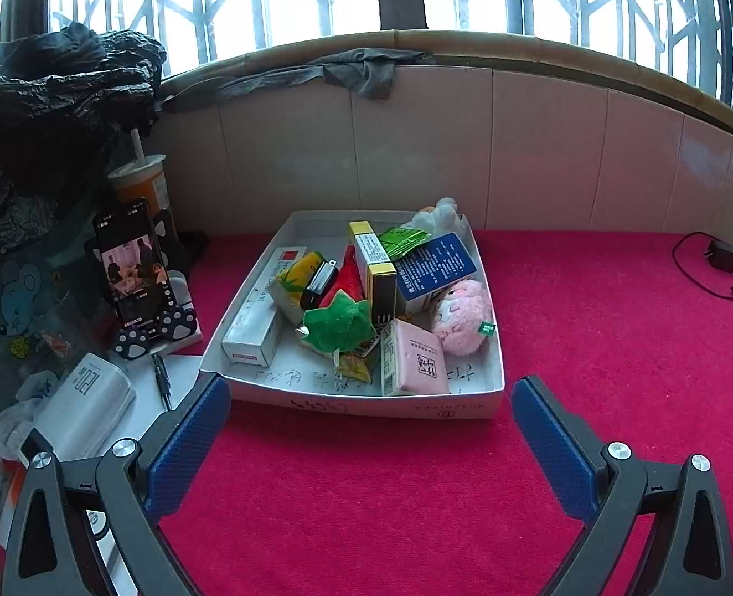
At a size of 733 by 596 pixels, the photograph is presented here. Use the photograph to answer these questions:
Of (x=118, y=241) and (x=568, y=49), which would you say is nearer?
(x=118, y=241)

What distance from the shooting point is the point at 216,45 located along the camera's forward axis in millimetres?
523

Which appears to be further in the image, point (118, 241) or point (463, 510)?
point (118, 241)

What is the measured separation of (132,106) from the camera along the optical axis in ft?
0.915

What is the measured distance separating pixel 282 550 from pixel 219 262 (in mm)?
401

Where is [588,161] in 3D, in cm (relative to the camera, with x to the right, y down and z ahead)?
(35.2, -21.4, 42.7)

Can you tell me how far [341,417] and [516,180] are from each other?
1.372 feet

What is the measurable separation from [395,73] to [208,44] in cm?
46.0

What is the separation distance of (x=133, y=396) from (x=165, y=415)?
0.890ft

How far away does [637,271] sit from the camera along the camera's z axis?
1.293 ft

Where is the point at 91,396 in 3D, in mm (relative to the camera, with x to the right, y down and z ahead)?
(-254, 93, 230)

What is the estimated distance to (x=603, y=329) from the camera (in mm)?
320

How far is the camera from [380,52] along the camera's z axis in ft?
1.213

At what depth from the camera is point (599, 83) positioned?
0.379 meters

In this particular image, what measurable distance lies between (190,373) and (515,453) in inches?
12.17

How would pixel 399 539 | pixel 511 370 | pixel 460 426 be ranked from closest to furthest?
pixel 399 539 → pixel 460 426 → pixel 511 370

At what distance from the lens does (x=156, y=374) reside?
29.5 centimetres

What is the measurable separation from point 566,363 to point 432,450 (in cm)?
16.3

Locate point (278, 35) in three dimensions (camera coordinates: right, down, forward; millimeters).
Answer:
(-178, -520, 515)

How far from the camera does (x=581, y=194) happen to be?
0.461 metres

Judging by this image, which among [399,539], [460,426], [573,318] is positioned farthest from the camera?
[573,318]

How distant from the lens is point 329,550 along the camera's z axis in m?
0.184

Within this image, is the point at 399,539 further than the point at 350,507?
No
